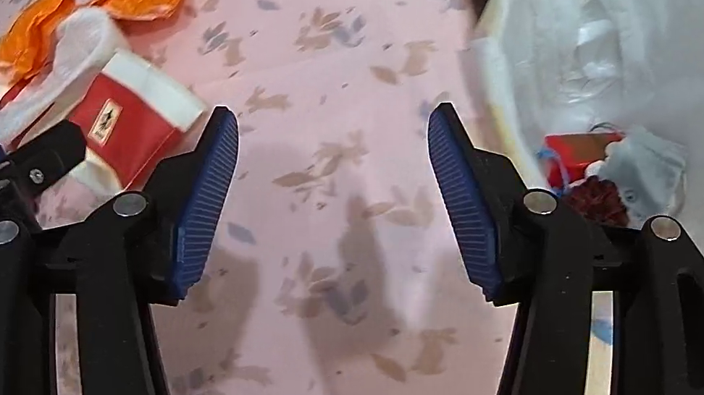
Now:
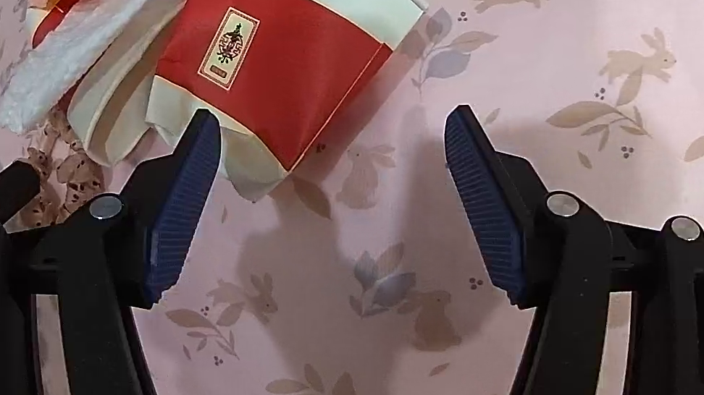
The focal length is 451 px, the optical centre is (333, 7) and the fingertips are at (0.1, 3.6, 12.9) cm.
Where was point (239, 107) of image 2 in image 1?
[108, 157]
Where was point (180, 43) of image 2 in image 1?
[81, 116]
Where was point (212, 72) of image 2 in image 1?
[96, 135]
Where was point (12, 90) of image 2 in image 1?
out of view
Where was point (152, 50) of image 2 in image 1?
[67, 119]
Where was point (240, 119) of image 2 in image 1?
[109, 164]
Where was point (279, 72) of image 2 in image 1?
[126, 138]
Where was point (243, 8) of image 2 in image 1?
[114, 100]
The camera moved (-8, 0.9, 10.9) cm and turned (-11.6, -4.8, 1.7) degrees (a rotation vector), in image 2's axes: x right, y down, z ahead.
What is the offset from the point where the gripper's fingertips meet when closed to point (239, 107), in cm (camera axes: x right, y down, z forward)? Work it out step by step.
In image 1: (108, 157)
Lens distortion: too large to triangulate
Depth ~ 14.1 cm
Right of the camera = (x - centre x) * depth / focal length = (239 - 333) * 14.1 / 451 = -2.9 cm
Down from the camera = (y - centre y) * depth / focal length = (107 - 7) * 14.1 / 451 = 3.1 cm
From the fingertips = (right, down, depth) - fingertips = (-2.9, 3.1, 14.1) - (0.1, 3.6, 12.9) = (-3.0, -0.5, 1.2) cm
Between the fingers? maybe
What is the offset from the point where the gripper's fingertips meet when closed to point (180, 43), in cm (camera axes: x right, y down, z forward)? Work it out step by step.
In image 1: (81, 116)
Lens distortion: too large to triangulate
Depth ~ 15.4 cm
Right of the camera ~ -5.4 cm
Down from the camera ~ 1.3 cm
From the fingertips = (right, down, depth) - fingertips = (-5.4, 1.3, 15.4) - (0.1, 3.6, 12.9) = (-5.5, -2.3, 2.5) cm
Between the fingers? no
